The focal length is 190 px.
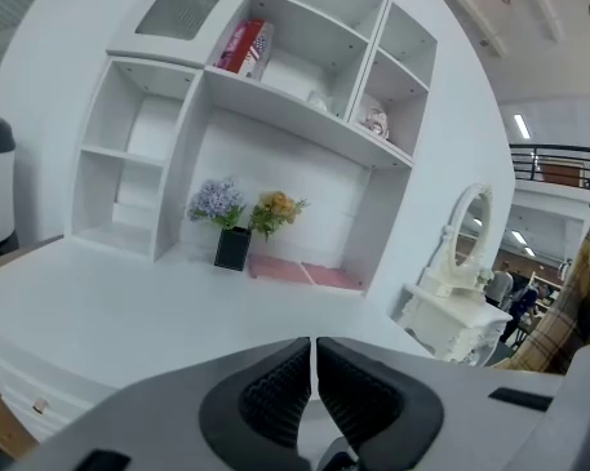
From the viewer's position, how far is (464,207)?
99.5 cm

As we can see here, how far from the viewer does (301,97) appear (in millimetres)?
643

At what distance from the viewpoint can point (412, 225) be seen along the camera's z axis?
94.8 cm

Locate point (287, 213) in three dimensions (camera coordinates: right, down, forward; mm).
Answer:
(-22, -62, 543)

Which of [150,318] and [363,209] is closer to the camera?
[150,318]

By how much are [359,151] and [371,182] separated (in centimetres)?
17.3

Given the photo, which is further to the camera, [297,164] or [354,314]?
[297,164]

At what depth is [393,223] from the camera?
24.34 inches

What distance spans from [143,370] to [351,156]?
2.734 feet

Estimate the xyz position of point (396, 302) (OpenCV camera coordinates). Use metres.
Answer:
(0.624, 0.412, 1.064)

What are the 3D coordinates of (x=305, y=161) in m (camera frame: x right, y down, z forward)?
(0.037, -0.278, 0.710)

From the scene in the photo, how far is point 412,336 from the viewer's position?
907mm

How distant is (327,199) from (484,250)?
145.8 centimetres

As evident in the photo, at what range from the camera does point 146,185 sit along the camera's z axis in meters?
0.568

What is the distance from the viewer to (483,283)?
122.1 cm

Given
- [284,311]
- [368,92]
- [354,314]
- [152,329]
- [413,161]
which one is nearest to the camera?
[152,329]

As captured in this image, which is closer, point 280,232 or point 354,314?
point 354,314

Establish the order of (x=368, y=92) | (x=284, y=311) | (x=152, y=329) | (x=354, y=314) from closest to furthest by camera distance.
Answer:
(x=152, y=329)
(x=284, y=311)
(x=354, y=314)
(x=368, y=92)

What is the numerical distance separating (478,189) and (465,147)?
29.6cm

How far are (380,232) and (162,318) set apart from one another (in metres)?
0.676

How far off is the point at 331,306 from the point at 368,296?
0.711 feet

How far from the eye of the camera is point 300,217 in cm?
75.7

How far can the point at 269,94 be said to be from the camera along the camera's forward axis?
0.437 meters
